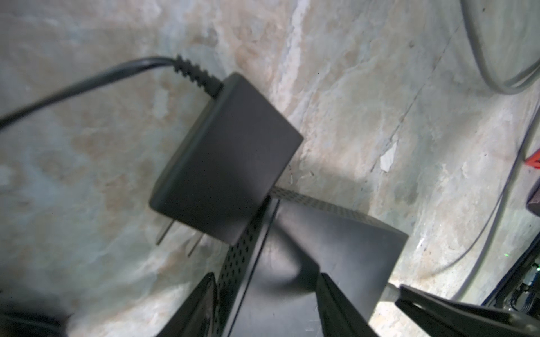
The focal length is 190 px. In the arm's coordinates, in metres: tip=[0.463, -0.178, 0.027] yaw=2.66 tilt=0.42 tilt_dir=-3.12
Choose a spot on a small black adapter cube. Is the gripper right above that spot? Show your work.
Small black adapter cube: at (229, 160)
Spot straight below the gripper: (264, 282)
Error right in the image ~ -0.015 m
Error up in the image ~ 0.061 m
Image right, in the arm's axes = (cos(yaw), sin(yaw)) = (cos(2.66), sin(2.66)) = (-0.886, 0.463)
Image up, in the arm's axes = (-sin(yaw), cos(yaw)) = (-0.463, -0.886)
Move = error right * image right + error up * image up = -0.015 * (-0.886, 0.463) + 0.061 * (-0.463, -0.886) = (-0.015, -0.061) m
Goal = tip + move = (0.463, -0.178) + (-0.015, -0.061) = (0.448, -0.239) m
Distance to move = sqrt((-0.015)**2 + (-0.061)**2) = 0.063 m
Lined up (within 0.02 m)? 0.063 >= 0.02, so no
